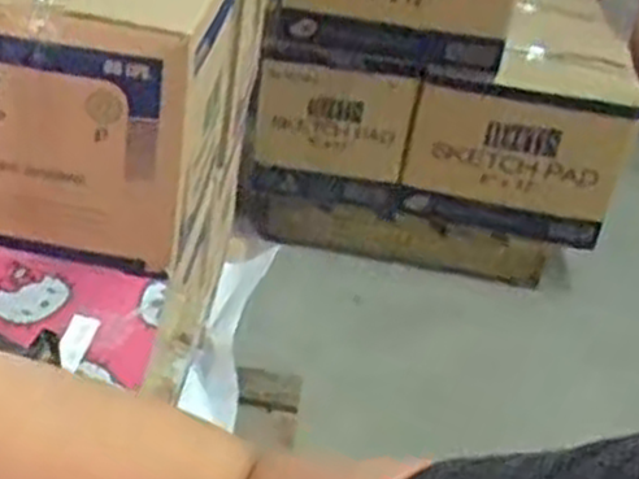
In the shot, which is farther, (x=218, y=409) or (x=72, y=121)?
(x=218, y=409)

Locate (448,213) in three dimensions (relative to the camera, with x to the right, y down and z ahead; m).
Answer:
(0.279, -0.056, 2.272)

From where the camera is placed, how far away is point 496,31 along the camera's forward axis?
2164 millimetres

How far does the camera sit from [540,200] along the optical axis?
229.5cm

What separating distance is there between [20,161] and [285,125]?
1254 mm

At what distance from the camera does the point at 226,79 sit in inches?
45.91

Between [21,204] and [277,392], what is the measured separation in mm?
878

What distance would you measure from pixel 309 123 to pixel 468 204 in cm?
39.8

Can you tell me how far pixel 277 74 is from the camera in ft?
6.912

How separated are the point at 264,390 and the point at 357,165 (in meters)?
0.632

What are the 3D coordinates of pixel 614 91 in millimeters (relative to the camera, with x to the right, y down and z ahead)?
(636, -320, 2306)

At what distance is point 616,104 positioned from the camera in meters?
2.345

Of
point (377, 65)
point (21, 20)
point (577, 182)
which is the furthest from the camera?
point (577, 182)

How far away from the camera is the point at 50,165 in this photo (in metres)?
0.935

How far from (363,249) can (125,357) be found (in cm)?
145.2

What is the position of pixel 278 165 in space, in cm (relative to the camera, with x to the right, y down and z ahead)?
(-8.8, -15.8, 219.2)

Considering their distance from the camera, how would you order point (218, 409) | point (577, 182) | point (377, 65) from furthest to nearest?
point (577, 182), point (377, 65), point (218, 409)

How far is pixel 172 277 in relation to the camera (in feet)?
3.239

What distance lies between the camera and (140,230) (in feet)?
3.174

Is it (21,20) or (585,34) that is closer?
(21,20)

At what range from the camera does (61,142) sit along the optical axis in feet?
3.001

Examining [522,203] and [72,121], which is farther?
[522,203]

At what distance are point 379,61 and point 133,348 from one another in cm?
129.7
